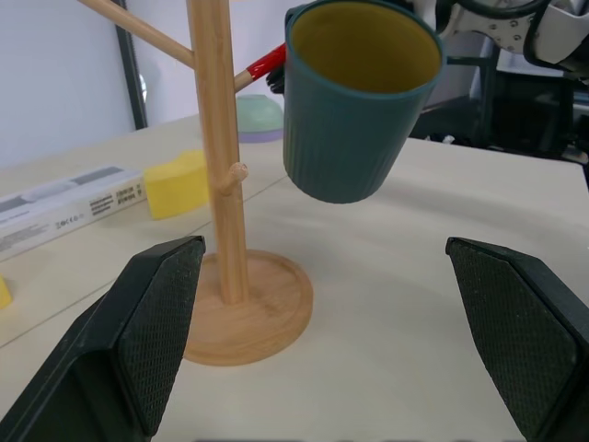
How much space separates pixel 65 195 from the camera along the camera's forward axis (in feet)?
1.311

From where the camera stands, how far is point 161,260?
75mm

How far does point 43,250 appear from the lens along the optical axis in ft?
1.237

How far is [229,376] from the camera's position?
24.3 centimetres

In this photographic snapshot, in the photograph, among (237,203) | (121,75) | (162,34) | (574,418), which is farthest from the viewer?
(121,75)

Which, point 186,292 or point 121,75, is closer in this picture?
point 186,292

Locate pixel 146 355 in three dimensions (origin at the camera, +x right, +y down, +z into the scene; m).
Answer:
(-0.027, 0.024, 0.065)

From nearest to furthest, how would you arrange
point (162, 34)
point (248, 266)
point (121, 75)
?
point (162, 34)
point (248, 266)
point (121, 75)

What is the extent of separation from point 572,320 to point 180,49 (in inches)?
8.06

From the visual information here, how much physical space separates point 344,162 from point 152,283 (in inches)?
7.25

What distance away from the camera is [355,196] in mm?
278

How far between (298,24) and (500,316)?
0.630ft

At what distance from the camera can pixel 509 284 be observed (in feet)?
0.242

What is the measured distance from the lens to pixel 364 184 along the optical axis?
0.262 meters

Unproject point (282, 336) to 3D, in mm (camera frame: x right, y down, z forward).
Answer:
(-8, 84, 265)

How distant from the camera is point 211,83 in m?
0.200

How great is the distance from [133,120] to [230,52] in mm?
954

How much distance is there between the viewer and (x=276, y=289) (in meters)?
0.304

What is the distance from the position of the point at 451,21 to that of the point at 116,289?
0.337m

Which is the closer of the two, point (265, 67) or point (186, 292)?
point (186, 292)

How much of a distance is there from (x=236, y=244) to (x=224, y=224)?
2.0 cm

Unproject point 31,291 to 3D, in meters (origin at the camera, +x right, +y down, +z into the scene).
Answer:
(-0.233, 0.062, 0.319)

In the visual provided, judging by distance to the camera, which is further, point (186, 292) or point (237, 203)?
point (237, 203)
